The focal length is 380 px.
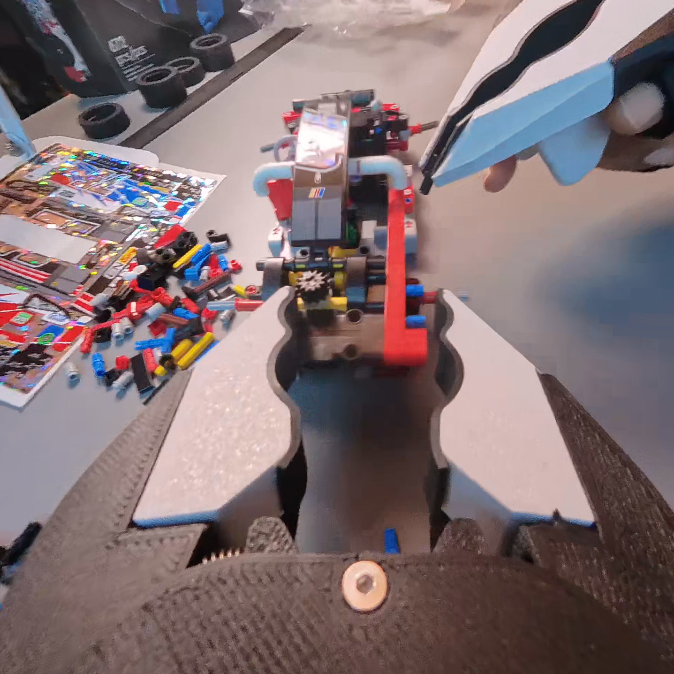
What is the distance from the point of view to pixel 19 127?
31.8 cm

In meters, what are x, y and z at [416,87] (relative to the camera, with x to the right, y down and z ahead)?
(0.076, -0.235, 0.344)

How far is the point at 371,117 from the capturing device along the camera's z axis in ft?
0.708

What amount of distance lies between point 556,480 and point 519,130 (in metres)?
0.120

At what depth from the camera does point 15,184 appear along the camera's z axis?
0.309 metres

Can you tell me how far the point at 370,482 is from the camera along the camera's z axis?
160 mm

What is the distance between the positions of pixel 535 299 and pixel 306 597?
190 millimetres

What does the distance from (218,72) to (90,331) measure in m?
0.349

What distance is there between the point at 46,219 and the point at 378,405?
28.2cm

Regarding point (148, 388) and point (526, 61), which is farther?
point (148, 388)

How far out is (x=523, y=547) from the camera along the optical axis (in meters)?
0.059

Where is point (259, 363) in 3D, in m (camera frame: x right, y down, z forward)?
(-0.019, 0.007, 0.097)

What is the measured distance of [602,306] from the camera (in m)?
0.186

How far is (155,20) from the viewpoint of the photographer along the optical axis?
40.5 centimetres

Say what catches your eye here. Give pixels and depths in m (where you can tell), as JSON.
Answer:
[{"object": "half-built car", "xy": [346, 238]}, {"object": "grey table", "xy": [624, 315], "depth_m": 0.180}]

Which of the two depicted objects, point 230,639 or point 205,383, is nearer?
point 230,639

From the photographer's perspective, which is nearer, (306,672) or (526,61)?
(306,672)

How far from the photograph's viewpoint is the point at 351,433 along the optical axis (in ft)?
0.568
